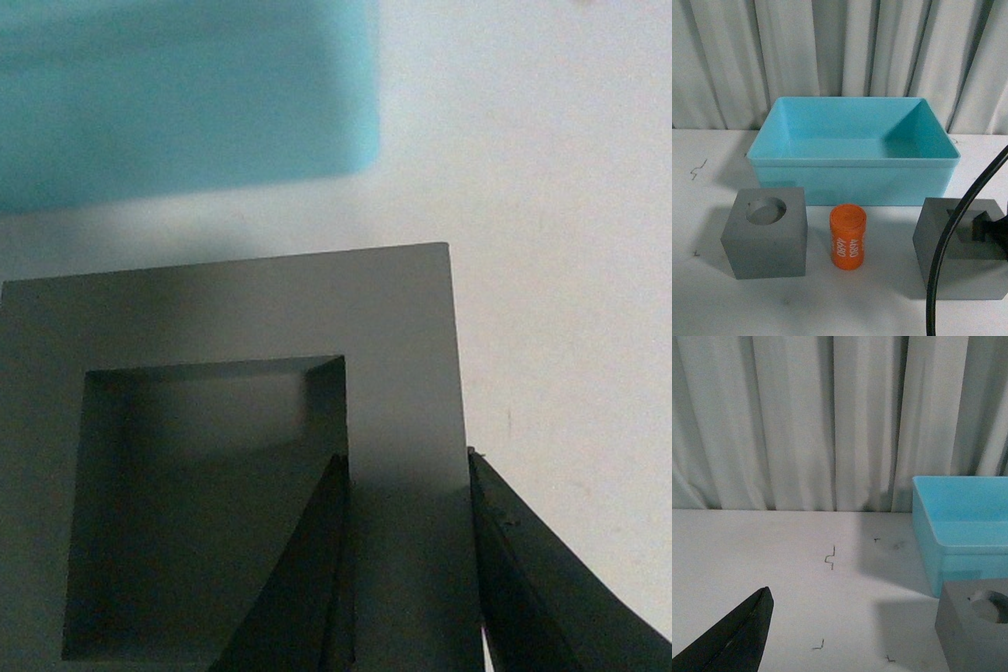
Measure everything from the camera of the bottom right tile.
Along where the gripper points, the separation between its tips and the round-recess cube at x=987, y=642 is 124 mm.
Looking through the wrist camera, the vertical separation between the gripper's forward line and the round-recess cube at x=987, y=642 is 178 mm down.
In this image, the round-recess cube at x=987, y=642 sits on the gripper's right.
